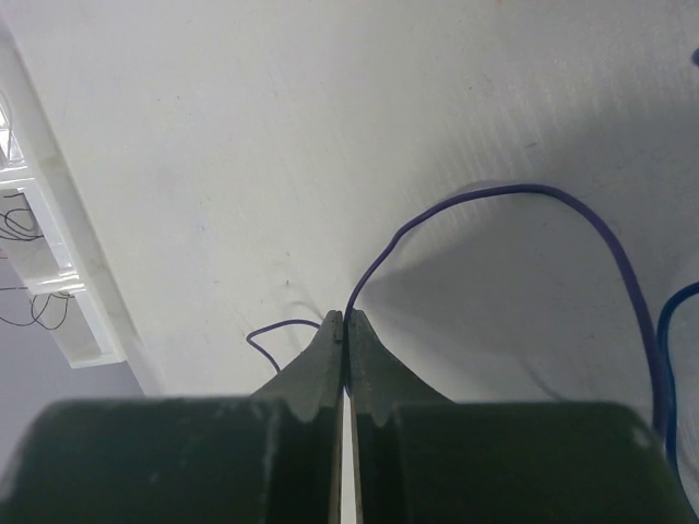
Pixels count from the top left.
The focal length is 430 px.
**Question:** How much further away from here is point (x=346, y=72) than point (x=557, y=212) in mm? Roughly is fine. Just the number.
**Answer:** 27

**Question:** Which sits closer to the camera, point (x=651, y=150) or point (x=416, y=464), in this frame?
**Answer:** point (x=416, y=464)

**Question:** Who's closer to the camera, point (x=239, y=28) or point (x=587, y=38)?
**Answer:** point (x=587, y=38)

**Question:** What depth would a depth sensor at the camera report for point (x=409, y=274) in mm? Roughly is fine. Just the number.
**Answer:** 132

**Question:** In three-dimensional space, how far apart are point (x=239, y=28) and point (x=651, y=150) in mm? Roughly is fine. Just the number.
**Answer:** 130

